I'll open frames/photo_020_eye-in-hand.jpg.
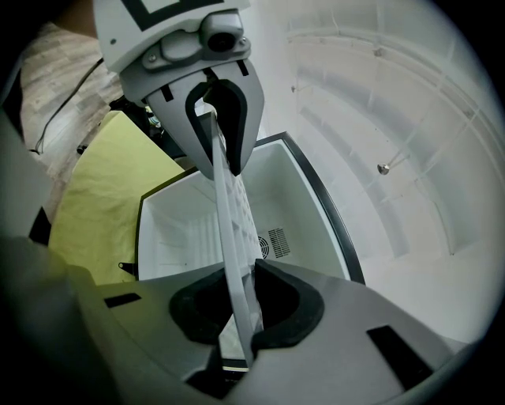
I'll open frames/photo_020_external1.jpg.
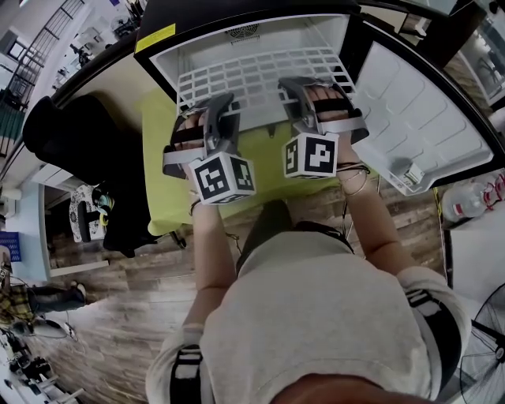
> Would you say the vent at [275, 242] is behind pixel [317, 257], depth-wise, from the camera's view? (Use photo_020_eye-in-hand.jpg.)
Yes
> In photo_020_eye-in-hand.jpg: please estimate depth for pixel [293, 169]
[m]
Approximately 0.226 m
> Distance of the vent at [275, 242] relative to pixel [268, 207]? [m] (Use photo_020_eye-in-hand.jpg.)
Approximately 0.121 m
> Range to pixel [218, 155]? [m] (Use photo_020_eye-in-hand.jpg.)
Approximately 0.105 m
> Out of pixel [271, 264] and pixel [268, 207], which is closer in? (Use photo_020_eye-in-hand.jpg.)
Pixel [271, 264]
